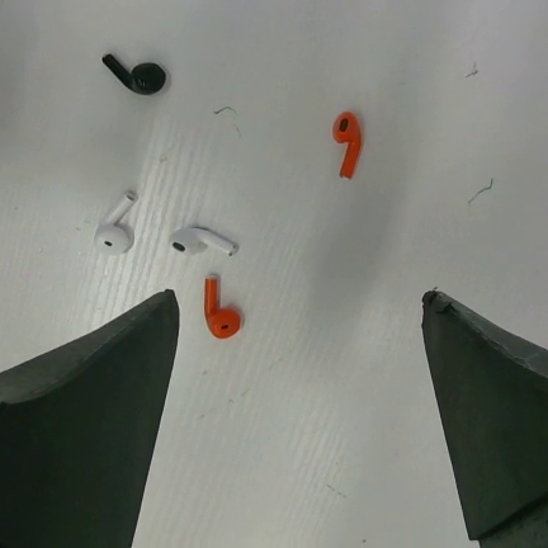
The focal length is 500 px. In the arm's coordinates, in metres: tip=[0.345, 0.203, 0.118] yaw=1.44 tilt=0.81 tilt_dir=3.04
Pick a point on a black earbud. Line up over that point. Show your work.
Black earbud: at (136, 74)
Where the gripper would land: (306, 262)
Offset right in the image ≈ -0.082 m
Offset up in the image ≈ 0.093 m
Image right, in the arm's axes = (cos(yaw), sin(yaw)) = (cos(1.44), sin(1.44)) = (0.130, 0.991)
Image up, in the arm's axes = (-sin(yaw), cos(yaw)) = (-0.991, 0.130)
Move = offset right × image right + offset up × image up = -0.082 × (0.130, 0.991) + 0.093 × (-0.991, 0.130) = (-0.103, -0.069) m
Target = tip + move = (0.345, 0.203) + (-0.103, -0.069) = (0.242, 0.134) m
Distance to move = √((-0.103)² + (-0.069)²) = 0.124 m
Already lined up (within 0.02 m)? 0.124 ≥ 0.02, so no
